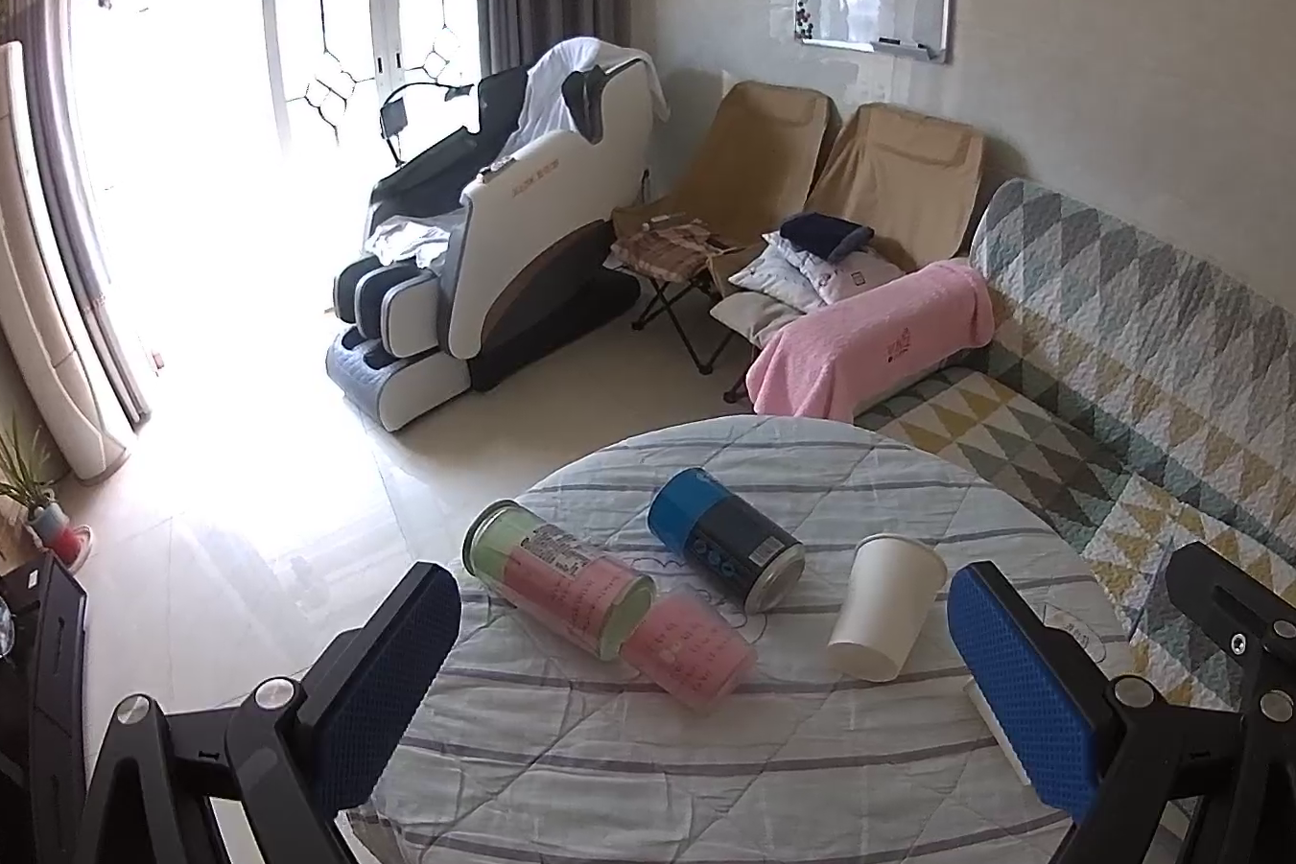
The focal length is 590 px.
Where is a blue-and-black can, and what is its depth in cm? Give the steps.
Location: (725, 538)
Opposite edges: (660, 488), (785, 587)
Apparent size = √((785 - 660)² + (587 - 488)²) = 159 px
Actual size ≈ 12.0 cm
Distance from the camera = focal length · actual size / apparent size = 590 · 12.0 / 159 = 44.5 cm
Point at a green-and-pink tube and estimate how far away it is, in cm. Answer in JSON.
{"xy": [560, 576], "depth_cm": 37.3}
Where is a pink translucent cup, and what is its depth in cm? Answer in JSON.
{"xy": [699, 655], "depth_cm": 33.7}
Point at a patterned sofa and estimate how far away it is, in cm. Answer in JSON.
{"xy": [1193, 380], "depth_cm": 92.0}
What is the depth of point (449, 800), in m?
0.285
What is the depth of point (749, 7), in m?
1.827
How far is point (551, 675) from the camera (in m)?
0.372
